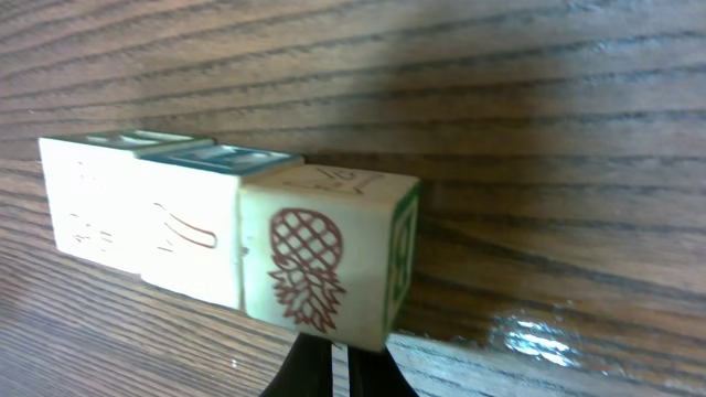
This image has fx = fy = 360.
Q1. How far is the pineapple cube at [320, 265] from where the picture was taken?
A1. Maybe 6.6 centimetres.

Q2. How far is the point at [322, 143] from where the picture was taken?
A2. Maybe 9.3 centimetres.

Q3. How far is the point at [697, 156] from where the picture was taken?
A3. Maybe 6.6 centimetres.

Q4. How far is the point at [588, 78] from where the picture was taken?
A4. Maybe 6.9 centimetres.

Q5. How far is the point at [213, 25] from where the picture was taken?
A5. Maybe 9.6 centimetres.

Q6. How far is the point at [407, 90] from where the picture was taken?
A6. Maybe 8.2 centimetres.

